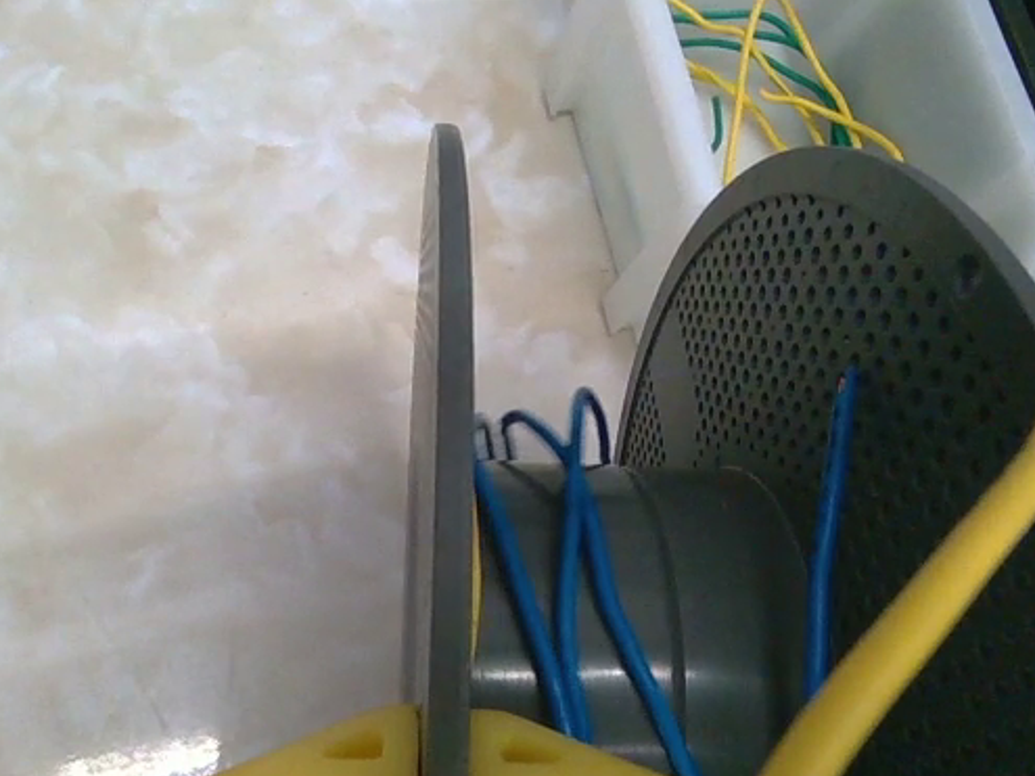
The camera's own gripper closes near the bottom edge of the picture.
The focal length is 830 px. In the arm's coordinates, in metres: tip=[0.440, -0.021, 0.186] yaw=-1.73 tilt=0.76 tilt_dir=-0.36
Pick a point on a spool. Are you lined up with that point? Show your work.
Spool: at (734, 590)
Going straight down, the gripper lands at: (344, 713)
Gap right in the picture ≈ 0.052 m
Gap up in the picture ≈ 0.023 m
Picture right, in the arm's axes = (cos(yaw), sin(yaw)) = (cos(-1.73), sin(-1.73)) = (-0.159, -0.987)
Picture up, in the arm's axes = (-sin(yaw), cos(yaw)) = (0.987, -0.159)
Move = gap right · picture right + gap up · picture up = 0.052 · (-0.159, -0.987) + 0.023 · (0.987, -0.159) = (0.014, -0.055) m
New position = tip + move = (0.440, -0.021) + (0.014, -0.055) = (0.454, -0.076) m
Length of the move = √(0.014² + (-0.055)²) = 0.057 m
Lined up (within 0.02 m)? 0.057 ≥ 0.02, so no
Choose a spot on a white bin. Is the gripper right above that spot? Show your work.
White bin: at (619, 130)
Going straight down, the gripper lands at: (344, 713)
Gap right in the picture ≈ 0.080 m
Gap up in the picture ≈ 0.183 m
Picture right, in the arm's axes = (cos(yaw), sin(yaw)) = (cos(-1.73), sin(-1.73)) = (-0.159, -0.987)
Picture up, in the arm's axes = (-sin(yaw), cos(yaw)) = (0.987, -0.159)
Move = gap right · picture right + gap up · picture up = 0.080 · (-0.159, -0.987) + 0.183 · (0.987, -0.159) = (0.168, -0.108) m
New position = tip + move = (0.440, -0.021) + (0.168, -0.108) = (0.608, -0.129) m
Length of the move = √(0.168² + (-0.108)²) = 0.200 m
Lined up (within 0.02 m)? 0.200 ≥ 0.02, so no
